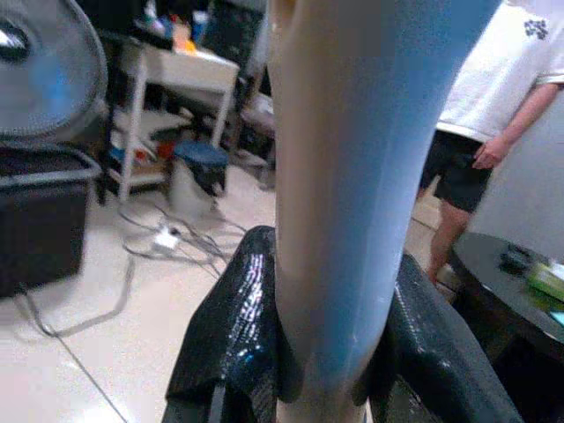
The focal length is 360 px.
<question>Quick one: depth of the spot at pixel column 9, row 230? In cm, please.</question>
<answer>82.8 cm</answer>
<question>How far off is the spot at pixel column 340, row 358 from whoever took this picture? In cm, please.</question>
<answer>6.0 cm</answer>
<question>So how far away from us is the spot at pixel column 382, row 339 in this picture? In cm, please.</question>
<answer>6.2 cm</answer>
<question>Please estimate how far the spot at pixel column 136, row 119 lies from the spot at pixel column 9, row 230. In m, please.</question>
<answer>0.621 m</answer>
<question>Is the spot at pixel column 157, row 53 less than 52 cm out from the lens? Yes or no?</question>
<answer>No</answer>
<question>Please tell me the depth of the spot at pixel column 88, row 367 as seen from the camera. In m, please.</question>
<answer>0.841 m</answer>
